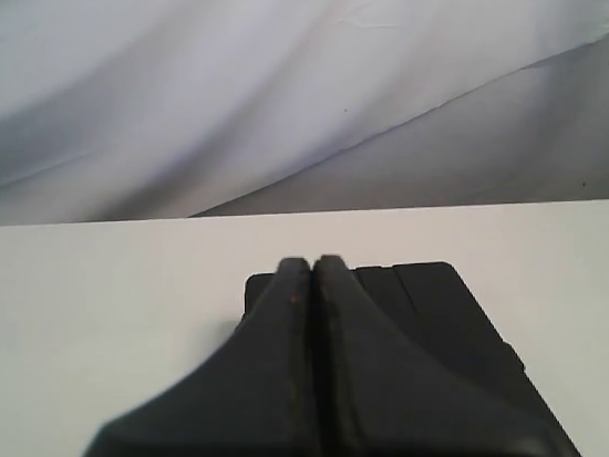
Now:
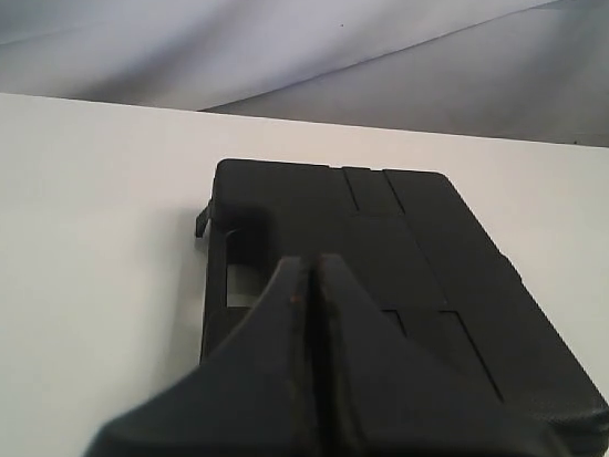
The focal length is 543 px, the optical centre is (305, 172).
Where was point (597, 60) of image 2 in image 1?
[592, 106]
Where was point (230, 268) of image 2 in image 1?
hidden
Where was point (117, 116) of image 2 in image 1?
[152, 233]
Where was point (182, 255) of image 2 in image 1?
hidden
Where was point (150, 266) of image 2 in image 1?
hidden
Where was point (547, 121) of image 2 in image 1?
[554, 167]
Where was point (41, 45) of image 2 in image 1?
[77, 166]
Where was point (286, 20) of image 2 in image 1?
[293, 113]
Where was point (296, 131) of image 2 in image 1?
[312, 224]
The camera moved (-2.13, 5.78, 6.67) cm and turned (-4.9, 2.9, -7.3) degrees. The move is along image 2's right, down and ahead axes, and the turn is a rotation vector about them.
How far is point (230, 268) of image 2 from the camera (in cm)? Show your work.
In image 1: hidden, so can't triangulate
Estimated depth ≈ 42.2 cm
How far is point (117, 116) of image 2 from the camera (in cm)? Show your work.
In image 1: (152, 233)
Lens distortion: small
Without the rotation = (152, 233) rotated by (4.9, -2.9, 7.3) degrees = (119, 165)
Disparity in y = 165 - 116 = 49 px
Pixels from centre = 165 - 172 = -7 px
Depth = (focal length · move down - pixels from centre · move ahead) / disparity = (543 · 5.78 - (-7) · 6.67) / 49 = (3138.54 - (-46.69)) / 49 = 3185.23 / 49 = 65.0 cm
